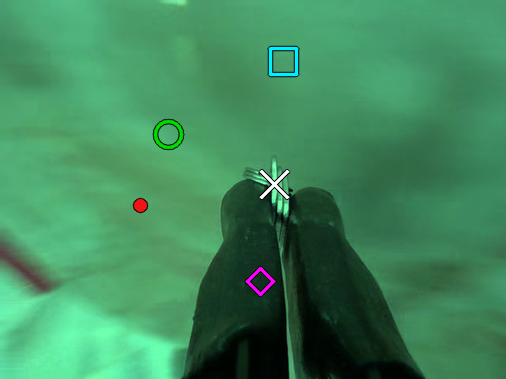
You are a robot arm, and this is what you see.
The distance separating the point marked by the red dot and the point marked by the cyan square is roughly 0.167 meters.
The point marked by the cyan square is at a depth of 0.110 meters.
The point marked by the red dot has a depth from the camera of 0.236 meters.
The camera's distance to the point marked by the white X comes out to 0.093 meters.
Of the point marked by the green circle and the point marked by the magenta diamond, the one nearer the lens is the point marked by the magenta diamond.
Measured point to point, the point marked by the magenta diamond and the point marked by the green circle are 0.121 meters apart.
